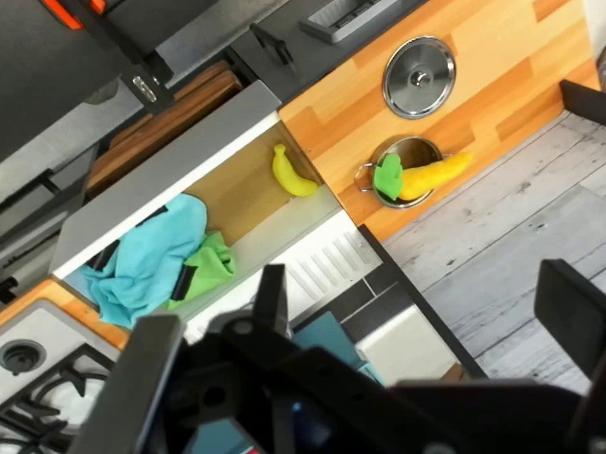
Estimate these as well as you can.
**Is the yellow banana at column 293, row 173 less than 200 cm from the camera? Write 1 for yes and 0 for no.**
1

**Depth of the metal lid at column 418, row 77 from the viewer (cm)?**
It's about 56.5 cm away.

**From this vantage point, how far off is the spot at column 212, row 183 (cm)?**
I'd estimate 68.0 cm.

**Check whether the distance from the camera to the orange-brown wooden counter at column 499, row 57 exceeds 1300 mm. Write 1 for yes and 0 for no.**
0

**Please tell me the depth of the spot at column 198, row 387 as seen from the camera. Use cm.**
The spot at column 198, row 387 sits about 11.2 cm away.

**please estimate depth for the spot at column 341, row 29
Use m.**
I'd estimate 0.598 m.

